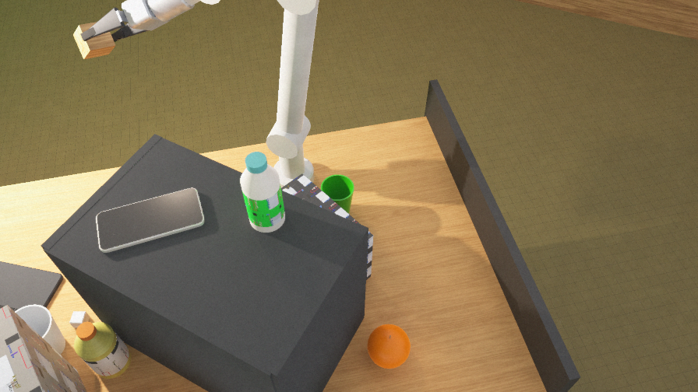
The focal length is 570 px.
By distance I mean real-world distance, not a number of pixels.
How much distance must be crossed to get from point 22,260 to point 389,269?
79.7 cm

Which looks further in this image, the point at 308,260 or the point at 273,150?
the point at 273,150

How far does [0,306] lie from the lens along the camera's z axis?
1147mm

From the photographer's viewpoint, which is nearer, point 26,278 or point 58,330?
point 58,330

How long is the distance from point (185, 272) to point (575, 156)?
2.09 meters

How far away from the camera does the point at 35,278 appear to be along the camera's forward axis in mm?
1187

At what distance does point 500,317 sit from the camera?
1.15m

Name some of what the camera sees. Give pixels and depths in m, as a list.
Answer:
- bottle (102, 349): 0.995 m
- block (93, 43): 1.174 m
- phone (149, 219): 0.888 m
- cup (339, 190): 1.282 m

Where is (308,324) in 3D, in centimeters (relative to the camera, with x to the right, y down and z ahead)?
(-5.7, 18.0, 78.9)

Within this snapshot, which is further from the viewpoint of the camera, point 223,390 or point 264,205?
point 223,390

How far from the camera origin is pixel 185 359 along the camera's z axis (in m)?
0.94

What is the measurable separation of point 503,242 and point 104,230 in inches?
28.91

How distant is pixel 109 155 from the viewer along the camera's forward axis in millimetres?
2504

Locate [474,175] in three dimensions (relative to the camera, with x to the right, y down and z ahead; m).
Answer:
(0.273, -0.045, 1.226)

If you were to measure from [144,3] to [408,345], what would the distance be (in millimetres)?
839

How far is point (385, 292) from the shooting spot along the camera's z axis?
46.51 inches

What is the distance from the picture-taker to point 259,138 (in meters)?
2.56

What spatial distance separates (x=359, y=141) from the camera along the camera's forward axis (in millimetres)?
1441
